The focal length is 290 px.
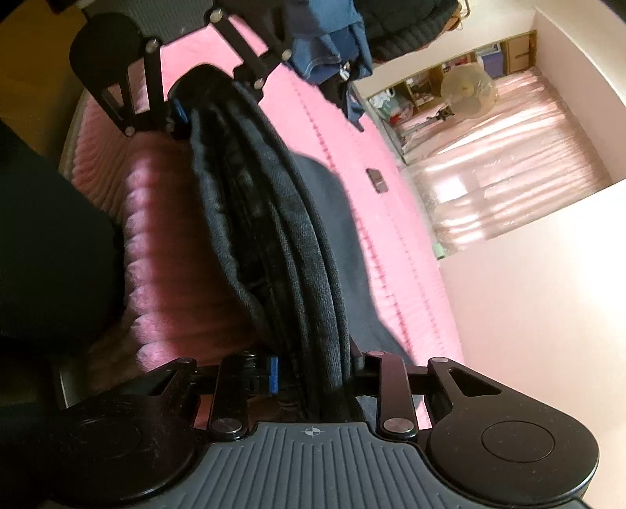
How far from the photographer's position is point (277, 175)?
0.338 feet

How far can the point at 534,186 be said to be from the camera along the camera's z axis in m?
1.613

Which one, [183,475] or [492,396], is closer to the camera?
[183,475]

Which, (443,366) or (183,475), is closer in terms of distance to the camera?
(183,475)

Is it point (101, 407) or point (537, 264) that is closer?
point (101, 407)

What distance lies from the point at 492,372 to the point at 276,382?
1380 mm

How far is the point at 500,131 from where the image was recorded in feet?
5.930

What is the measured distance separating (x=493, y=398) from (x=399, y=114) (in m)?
2.501

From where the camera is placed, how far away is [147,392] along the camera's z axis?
6.7 centimetres

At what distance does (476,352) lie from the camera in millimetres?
1160

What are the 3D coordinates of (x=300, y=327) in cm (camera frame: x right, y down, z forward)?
(-0.5, 1.9, 9.8)

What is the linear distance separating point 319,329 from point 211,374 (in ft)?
0.129

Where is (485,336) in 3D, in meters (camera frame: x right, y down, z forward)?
(0.776, 0.294, 1.144)

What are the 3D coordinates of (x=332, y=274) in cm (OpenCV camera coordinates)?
(0.6, 0.1, 10.0)

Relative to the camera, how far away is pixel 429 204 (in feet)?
6.698

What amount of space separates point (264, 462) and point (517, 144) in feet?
8.352

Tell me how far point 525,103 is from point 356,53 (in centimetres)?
215.6

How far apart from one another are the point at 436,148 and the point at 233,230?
240.3cm

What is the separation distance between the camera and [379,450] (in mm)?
51

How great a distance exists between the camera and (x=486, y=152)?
186.7cm

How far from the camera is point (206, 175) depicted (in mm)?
111

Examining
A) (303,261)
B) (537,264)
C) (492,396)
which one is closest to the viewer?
(492,396)

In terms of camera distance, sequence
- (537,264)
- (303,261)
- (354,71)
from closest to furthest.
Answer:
(303,261), (354,71), (537,264)
